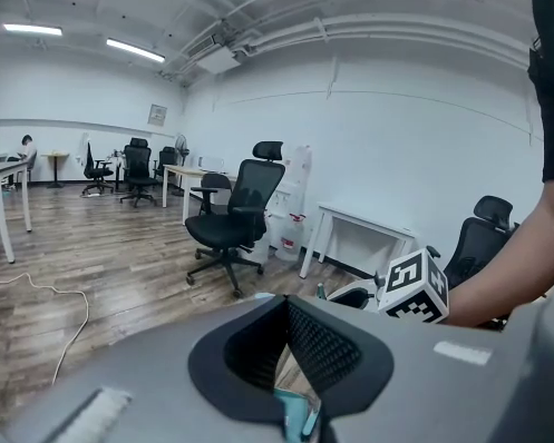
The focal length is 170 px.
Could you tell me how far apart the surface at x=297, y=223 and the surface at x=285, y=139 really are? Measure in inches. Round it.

Around 47 in

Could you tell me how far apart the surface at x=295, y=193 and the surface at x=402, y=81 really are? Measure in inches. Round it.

Around 72 in

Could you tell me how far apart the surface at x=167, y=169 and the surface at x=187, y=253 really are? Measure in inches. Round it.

Around 65 in

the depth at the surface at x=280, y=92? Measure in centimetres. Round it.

Around 213 cm

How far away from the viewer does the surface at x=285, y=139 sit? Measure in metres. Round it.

Around 2.17 m

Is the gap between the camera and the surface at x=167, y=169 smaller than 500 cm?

Yep

